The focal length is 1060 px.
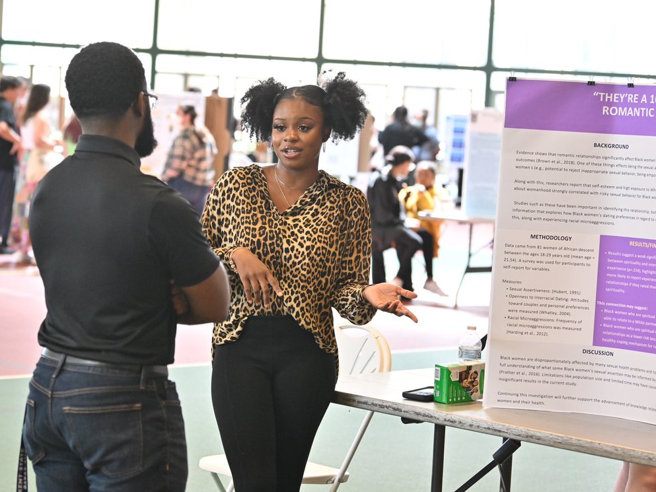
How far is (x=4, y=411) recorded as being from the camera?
5363 millimetres

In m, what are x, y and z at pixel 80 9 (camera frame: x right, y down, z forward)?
(-4.63, -4.43, 19.82)

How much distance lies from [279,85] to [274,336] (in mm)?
754

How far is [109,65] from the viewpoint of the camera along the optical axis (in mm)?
2039

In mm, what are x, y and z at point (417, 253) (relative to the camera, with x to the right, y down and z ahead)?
(1241, 110, 14651)

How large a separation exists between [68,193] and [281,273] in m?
0.83

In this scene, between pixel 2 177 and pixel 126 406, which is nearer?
pixel 126 406

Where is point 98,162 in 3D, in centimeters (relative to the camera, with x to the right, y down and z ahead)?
(-44, -16, 204)

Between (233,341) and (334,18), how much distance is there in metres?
17.5

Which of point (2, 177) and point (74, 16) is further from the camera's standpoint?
point (74, 16)

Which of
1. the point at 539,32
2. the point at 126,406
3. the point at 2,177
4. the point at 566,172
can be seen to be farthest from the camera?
the point at 539,32

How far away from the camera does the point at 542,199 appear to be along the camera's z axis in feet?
8.68

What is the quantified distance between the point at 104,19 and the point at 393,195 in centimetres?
1157

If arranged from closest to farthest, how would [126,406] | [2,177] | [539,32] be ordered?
[126,406], [2,177], [539,32]

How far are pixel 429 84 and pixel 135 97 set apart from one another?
1815 cm

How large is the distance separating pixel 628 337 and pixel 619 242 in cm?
23

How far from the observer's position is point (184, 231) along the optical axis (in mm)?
2006

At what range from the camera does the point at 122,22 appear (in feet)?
64.7

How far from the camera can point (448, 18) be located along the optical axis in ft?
64.5

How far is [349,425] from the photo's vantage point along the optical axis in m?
5.53

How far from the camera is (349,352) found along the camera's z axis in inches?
153

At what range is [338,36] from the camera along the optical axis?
19559 millimetres

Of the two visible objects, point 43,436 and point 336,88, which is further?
point 336,88
